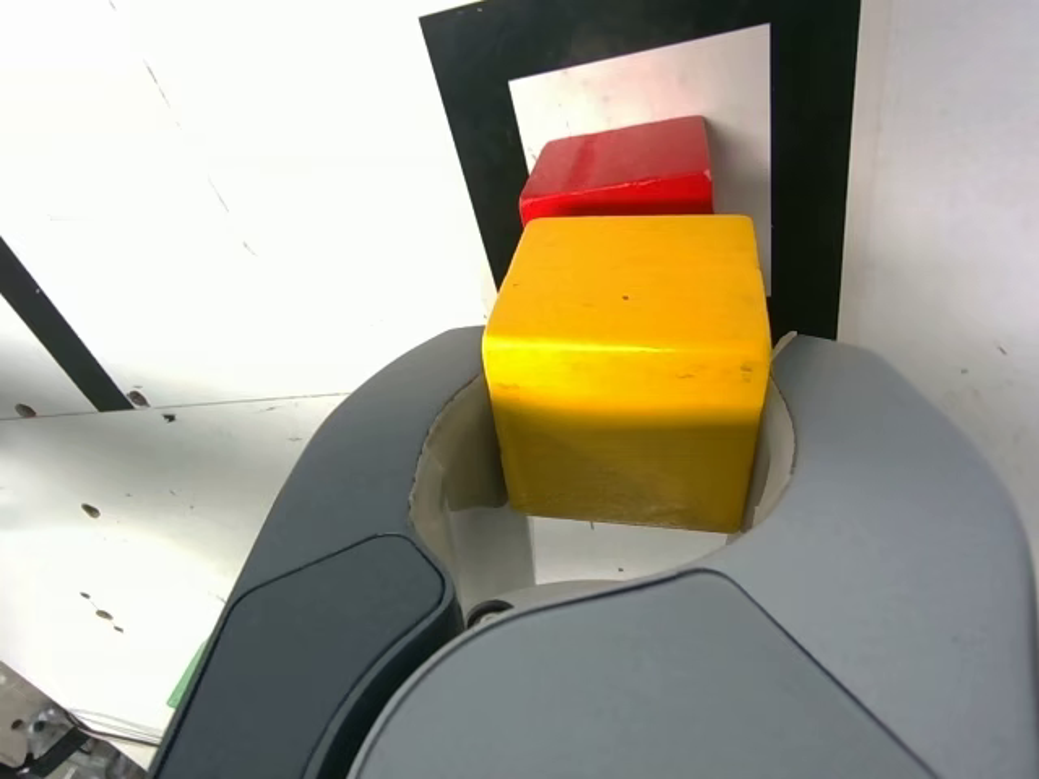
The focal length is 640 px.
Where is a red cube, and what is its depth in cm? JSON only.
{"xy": [619, 169], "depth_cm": 13.5}
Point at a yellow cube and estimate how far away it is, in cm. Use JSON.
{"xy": [629, 365], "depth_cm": 9.0}
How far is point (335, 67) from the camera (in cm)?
16.3
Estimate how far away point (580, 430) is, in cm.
9.9
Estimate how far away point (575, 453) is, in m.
0.102
